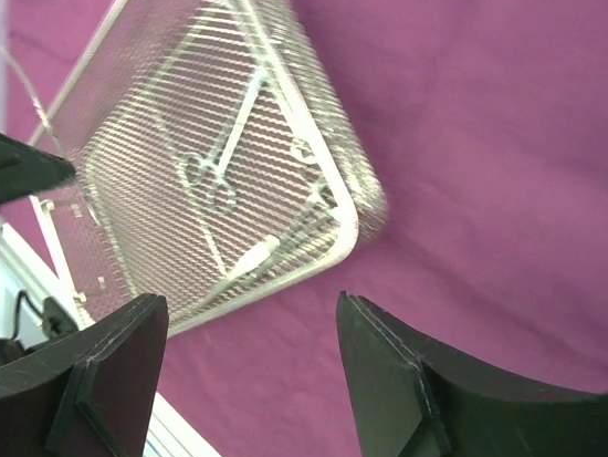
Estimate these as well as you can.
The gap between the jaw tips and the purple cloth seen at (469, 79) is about 19.2 cm.
